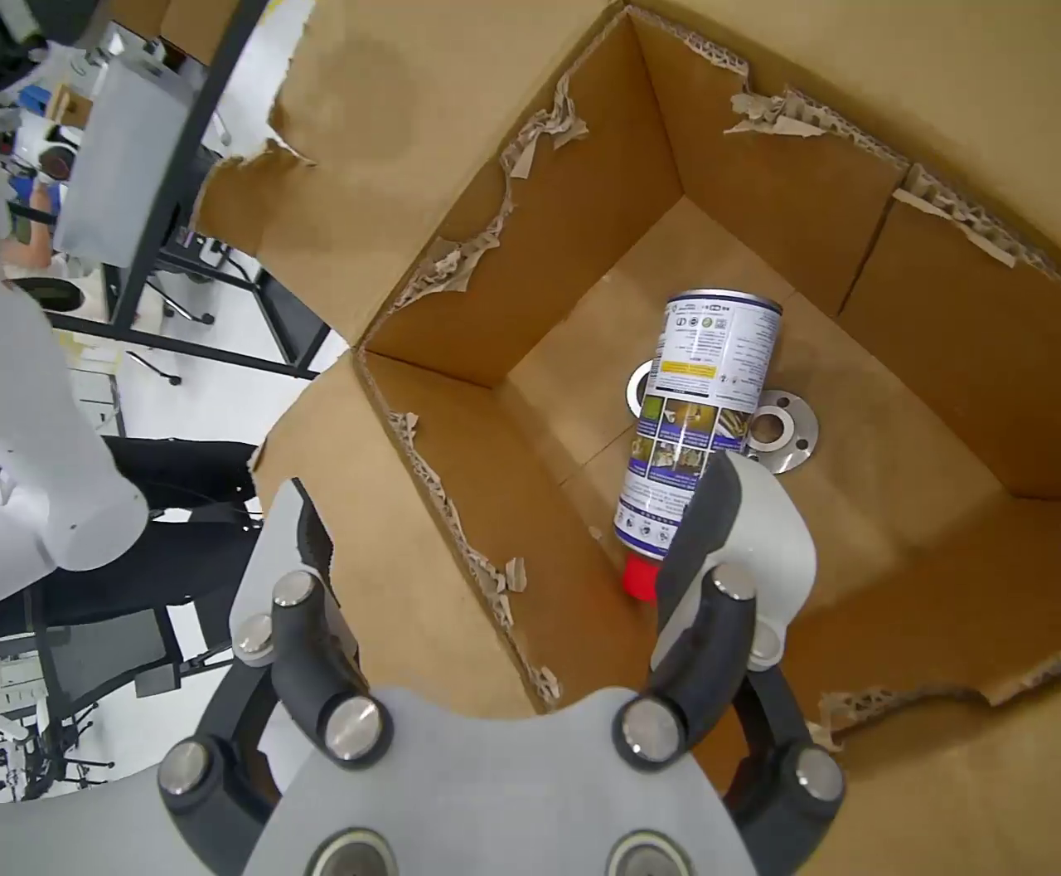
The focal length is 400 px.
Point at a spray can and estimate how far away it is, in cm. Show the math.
Location: (699, 413)
Endpoints: (648, 599), (729, 290)
Apparent size = sqrt((729 - 648)^2 + (599 - 290)^2) = 319 px
Actual size ≈ 20.0 cm
Depth = focal length * actual size / apparent size = 400 * 20.0 / 319 = 25.1 cm
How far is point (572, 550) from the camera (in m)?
0.290
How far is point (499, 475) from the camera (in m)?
0.287
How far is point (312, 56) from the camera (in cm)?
19.9
